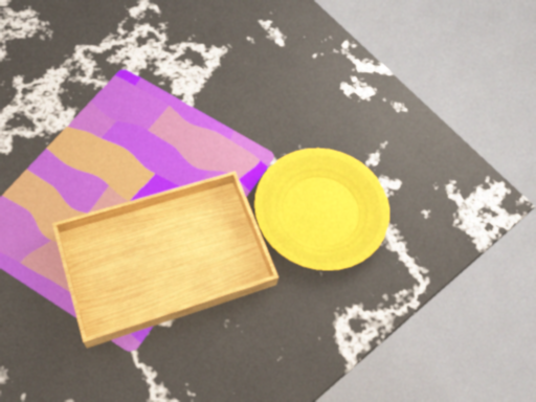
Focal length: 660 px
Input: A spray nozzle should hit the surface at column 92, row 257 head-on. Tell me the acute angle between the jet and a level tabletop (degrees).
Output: 90
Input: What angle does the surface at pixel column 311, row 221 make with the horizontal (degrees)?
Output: 0
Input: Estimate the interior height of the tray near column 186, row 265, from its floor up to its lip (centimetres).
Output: 2.2
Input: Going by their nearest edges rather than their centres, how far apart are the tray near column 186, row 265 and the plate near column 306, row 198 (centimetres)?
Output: 0.4
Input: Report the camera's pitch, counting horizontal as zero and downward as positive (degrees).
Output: 62
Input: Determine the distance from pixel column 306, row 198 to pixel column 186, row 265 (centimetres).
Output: 18.3
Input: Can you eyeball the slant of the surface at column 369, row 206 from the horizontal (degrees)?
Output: 20
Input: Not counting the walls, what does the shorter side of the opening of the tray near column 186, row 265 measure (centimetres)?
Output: 14.7
